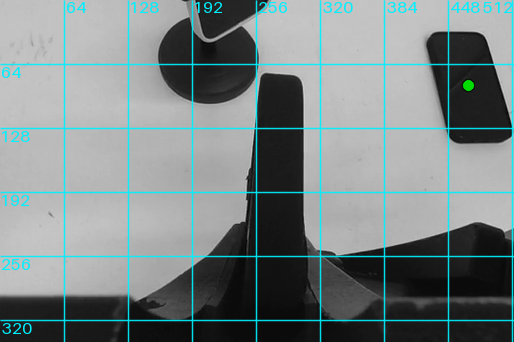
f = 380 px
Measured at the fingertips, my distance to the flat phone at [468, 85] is 40.7 centimeters.
